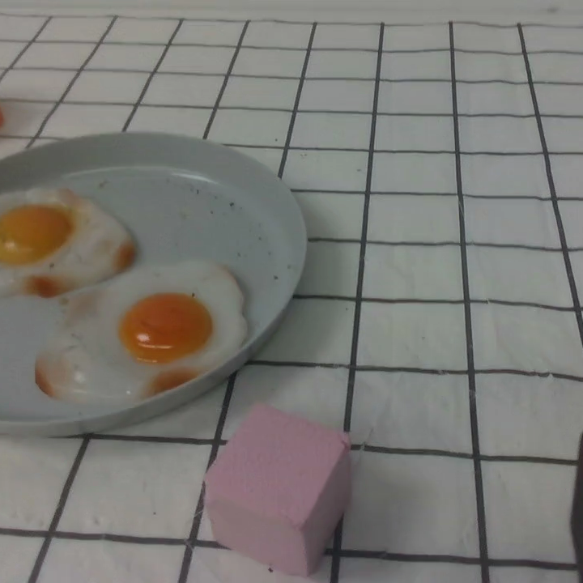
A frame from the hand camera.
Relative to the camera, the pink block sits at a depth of 22.1 cm.
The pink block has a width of 4.4 cm.
